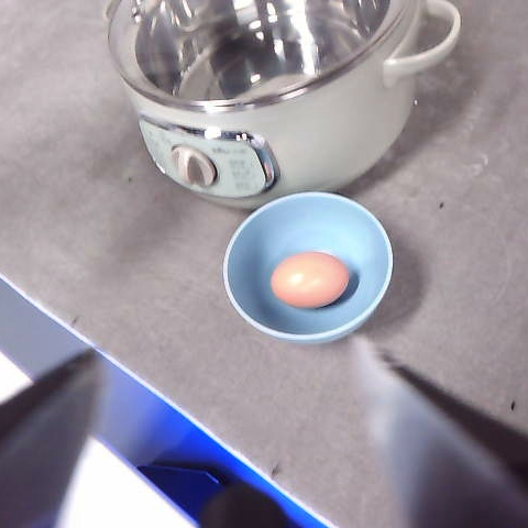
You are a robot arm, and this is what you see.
right of the claw: the egg at (309, 279)?
(A) No
(B) Yes
Answer:
B
right of the claw: the lid at (215, 55)?
(A) No
(B) Yes
Answer:
A
From the camera, how far is the lid at (215, 55)?
(A) 47.8 centimeters
(B) 67.9 centimeters
Answer:
A
in gripper frame, up/down to the lid at (215, 55)?
(A) 8.5 centimeters down
(B) 8.5 centimeters up
Answer:
B
Give me the range from the camera to the egg at (309, 279).
(A) 17.0 centimeters
(B) 7.9 centimeters
(C) 36.5 centimeters
(D) 78.7 centimeters
Answer:
C
